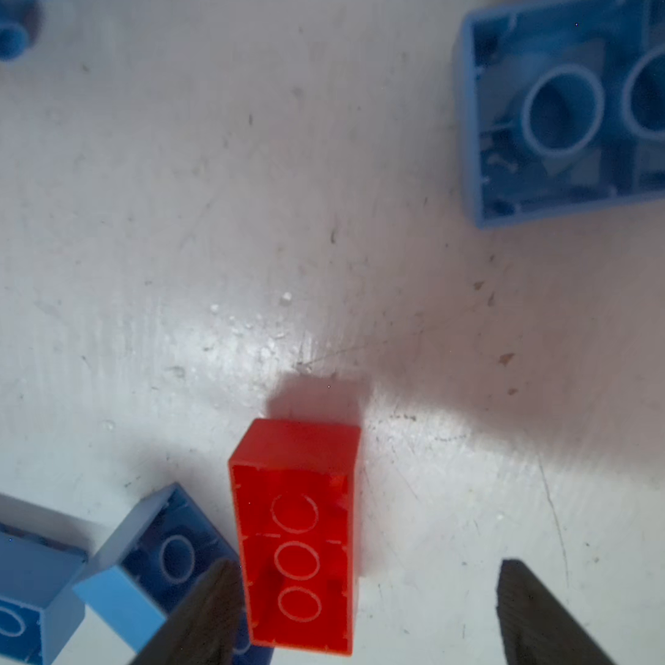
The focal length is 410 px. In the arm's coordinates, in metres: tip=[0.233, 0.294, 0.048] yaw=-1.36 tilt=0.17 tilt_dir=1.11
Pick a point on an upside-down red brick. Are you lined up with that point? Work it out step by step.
Upside-down red brick: at (298, 535)
Spot straight below the gripper: (375, 476)
Offset right in the picture ≈ -0.019 m
Offset up in the picture ≈ -0.004 m
Picture right, in the arm's axes = (cos(yaw), sin(yaw)) = (cos(-1.36), sin(-1.36)) = (0.209, -0.978)
Picture up, in the arm's axes = (-sin(yaw), cos(yaw)) = (0.978, 0.209)
Move = offset right × picture right + offset up × picture up = -0.019 × (0.209, -0.978) + (-0.004) × (0.978, 0.209) = (-0.008, 0.018) m
New position = tip + move = (0.233, 0.294) + (-0.008, 0.018) = (0.225, 0.312) m
Length of the move = √((-0.008)² + 0.018²) = 0.01970 m
Lined up (within 0.02 m)? 0.01970 < 0.02, so yes
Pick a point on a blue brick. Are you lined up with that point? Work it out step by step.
Blue brick: at (154, 574)
Spot straight below the gripper: (375, 476)
Offset right in the picture ≈ -0.061 m
Offset up in the picture ≈ -0.020 m
Picture right, in the arm's axes = (cos(yaw), sin(yaw)) = (cos(-1.36), sin(-1.36)) = (0.209, -0.978)
Picture up, in the arm's axes = (-sin(yaw), cos(yaw)) = (0.978, 0.209)
Move = offset right × picture right + offset up × picture up = -0.061 × (0.209, -0.978) + (-0.020) × (0.978, 0.209) = (-0.032, 0.055) m
New position = tip + move = (0.233, 0.294) + (-0.032, 0.055) = (0.201, 0.349) m
Length of the move = √((-0.032)² + 0.055²) = 0.064 m
Lined up (within 0.02 m)? 0.064 ≥ 0.02, so no
